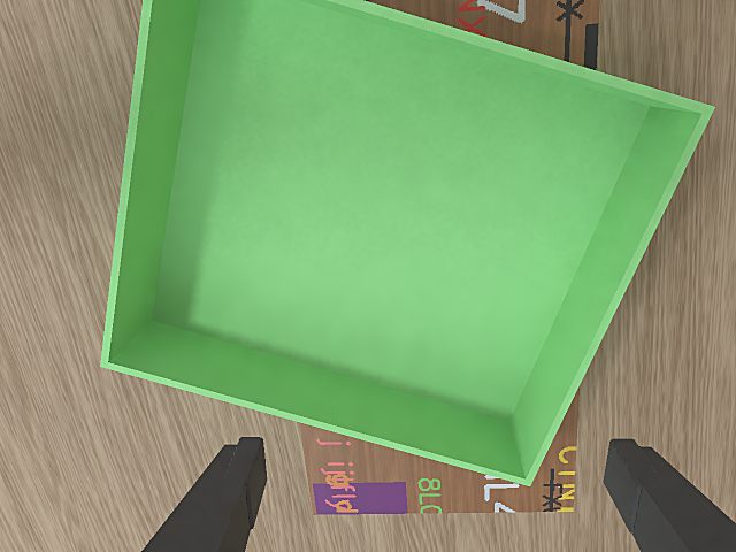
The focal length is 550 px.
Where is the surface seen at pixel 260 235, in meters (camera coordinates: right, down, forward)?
(-0.071, -0.027, 0.366)

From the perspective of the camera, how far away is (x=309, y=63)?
32.7 cm

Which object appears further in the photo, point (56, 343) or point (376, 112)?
point (56, 343)

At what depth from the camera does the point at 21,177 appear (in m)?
0.368

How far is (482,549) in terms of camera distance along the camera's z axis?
450 millimetres

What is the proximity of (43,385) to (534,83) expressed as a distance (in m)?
0.413

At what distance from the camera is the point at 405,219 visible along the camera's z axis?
13.98 inches

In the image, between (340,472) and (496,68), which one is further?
(340,472)

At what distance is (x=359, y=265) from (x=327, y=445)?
151 millimetres

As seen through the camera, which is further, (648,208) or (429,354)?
(429,354)

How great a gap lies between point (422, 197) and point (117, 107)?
200 mm

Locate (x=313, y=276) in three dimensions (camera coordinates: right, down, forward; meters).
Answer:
(-0.037, 0.000, 0.374)

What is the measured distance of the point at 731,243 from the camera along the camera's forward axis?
0.349 metres

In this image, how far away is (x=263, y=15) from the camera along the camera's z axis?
0.319 m

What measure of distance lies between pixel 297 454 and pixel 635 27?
1.206 ft

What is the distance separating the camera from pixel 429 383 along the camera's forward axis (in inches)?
15.58

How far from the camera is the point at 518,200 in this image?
346mm

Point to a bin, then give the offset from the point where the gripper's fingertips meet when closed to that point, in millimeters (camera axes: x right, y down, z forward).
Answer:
(381, 222), offset (-5, -73, 241)
